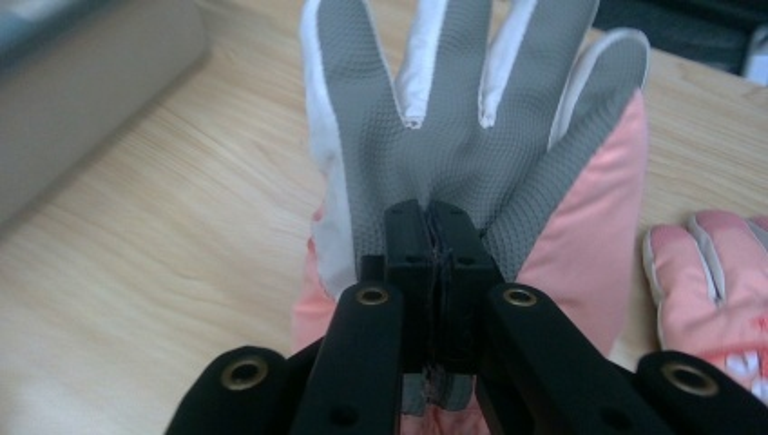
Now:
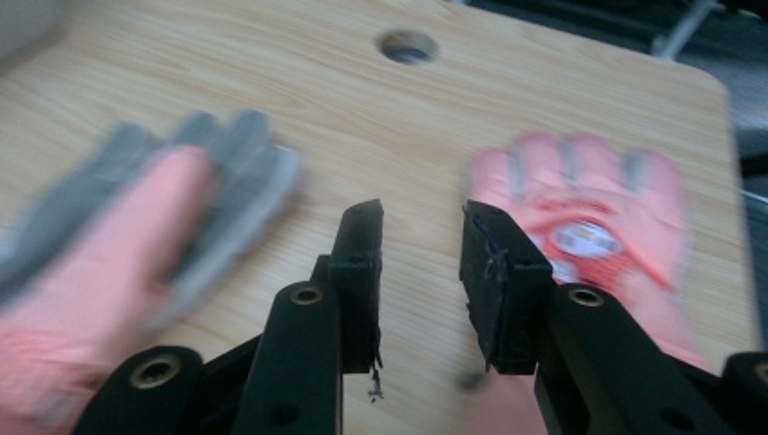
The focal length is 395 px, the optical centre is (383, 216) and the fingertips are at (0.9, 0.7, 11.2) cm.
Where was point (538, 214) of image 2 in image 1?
[751, 331]
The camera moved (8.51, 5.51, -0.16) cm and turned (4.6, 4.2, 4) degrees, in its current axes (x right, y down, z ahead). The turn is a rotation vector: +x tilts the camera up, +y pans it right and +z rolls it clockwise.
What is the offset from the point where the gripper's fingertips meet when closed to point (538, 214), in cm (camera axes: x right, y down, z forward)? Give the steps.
In image 1: (751, 331)
Lens distortion: small
Corrected for the turn = (751, 331) rotated by (-4.6, -4.2, -4) degrees = (716, 333)
Parallax in x = 716 - 538 = 178 px
Pixels from centre = 716 - 383 = 333 px
Depth = (focal length * move right - pixels from centre * move ahead) / parallax = (395 * 8.51 - 333 * (-0.16)) / 178 = (3361.45 - (-53.28)) / 178 = 3414.73 / 178 = 19.2 cm
Right of the camera = (x - centre x) * depth / focal length = (538 - 383) * 19.2 / 395 = 7.5 cm
Down from the camera = (y - centre y) * depth / focal length = (214 - 216) * 19.2 / 395 = -0.1 cm
Offset = (right, down, depth) - fingertips = (7.5, -0.1, 19.2) - (0.9, 0.7, 11.2) = (6.6, -0.8, 8.0) cm
Between the fingers? no
